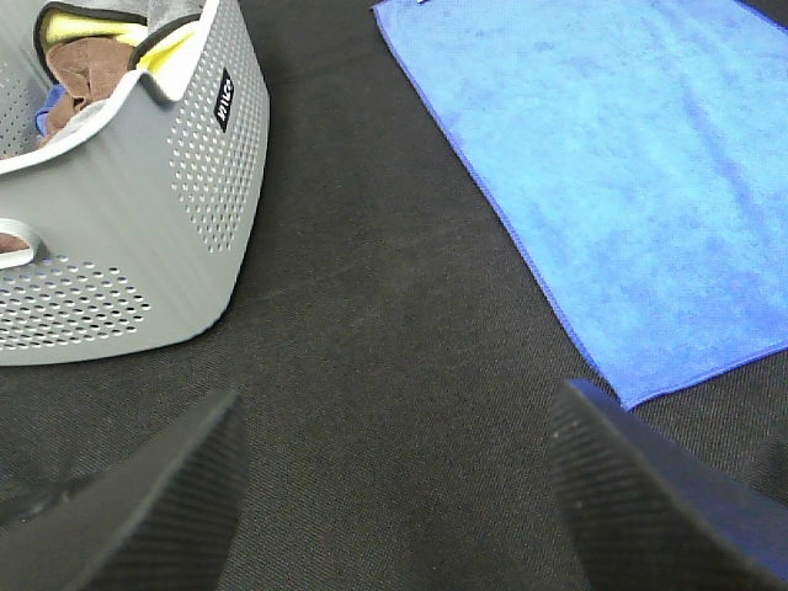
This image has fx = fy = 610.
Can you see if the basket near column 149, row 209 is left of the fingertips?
yes
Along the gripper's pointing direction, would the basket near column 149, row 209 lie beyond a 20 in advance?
no
